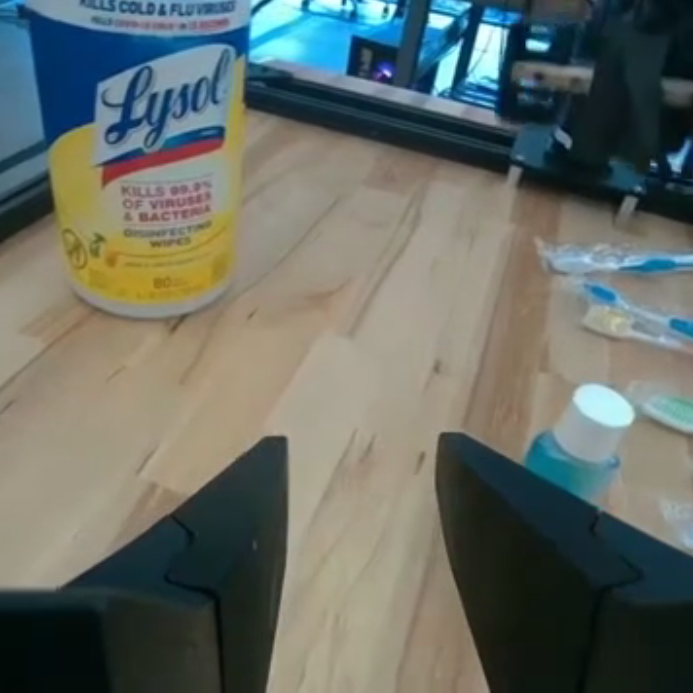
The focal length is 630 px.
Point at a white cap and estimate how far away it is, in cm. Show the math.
Position in the image: (600, 413)
Endpoints: (576, 456), (612, 391)
Size in pixels = √((612 - 576)² + (456 - 391)²) = 74 px
Physical size ≈ 2.8 cm
Distance from the camera = focal length · physical size / size in pixels = 630 · 2.8 / 74 = 23.8 cm
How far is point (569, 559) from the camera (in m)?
0.064
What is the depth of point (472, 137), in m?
0.651
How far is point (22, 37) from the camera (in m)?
3.525
